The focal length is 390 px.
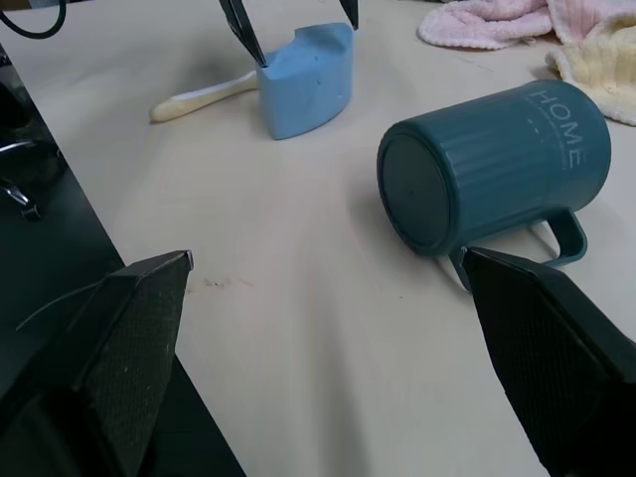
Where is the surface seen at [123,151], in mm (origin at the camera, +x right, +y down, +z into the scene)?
(-147, -65, 302)

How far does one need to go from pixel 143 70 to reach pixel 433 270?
1.163 feet

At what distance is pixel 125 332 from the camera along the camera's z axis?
0.064 metres

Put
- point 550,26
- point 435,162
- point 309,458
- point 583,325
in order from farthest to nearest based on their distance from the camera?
point 550,26
point 435,162
point 309,458
point 583,325

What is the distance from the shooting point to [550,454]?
66 millimetres

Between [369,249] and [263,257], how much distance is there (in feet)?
0.200

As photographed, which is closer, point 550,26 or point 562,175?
point 562,175

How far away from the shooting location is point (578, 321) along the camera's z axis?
6.2cm

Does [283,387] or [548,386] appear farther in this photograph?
[283,387]

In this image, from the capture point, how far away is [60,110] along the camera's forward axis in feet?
1.126

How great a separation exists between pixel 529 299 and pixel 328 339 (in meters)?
0.127

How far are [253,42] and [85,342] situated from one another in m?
0.275

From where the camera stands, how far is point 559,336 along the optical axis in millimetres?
64

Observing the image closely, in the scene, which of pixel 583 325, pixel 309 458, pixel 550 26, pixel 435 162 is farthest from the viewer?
pixel 550 26

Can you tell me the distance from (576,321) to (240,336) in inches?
6.08

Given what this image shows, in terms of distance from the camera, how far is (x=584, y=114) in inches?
7.90

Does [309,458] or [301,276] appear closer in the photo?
[309,458]

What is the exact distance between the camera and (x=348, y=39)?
0.314m

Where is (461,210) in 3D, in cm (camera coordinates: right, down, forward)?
(7.1, -1.2, 18.8)

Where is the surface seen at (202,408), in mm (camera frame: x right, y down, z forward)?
(-49, 75, 169)

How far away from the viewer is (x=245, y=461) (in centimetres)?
15.4

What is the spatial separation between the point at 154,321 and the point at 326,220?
17.6 centimetres

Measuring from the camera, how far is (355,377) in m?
0.175
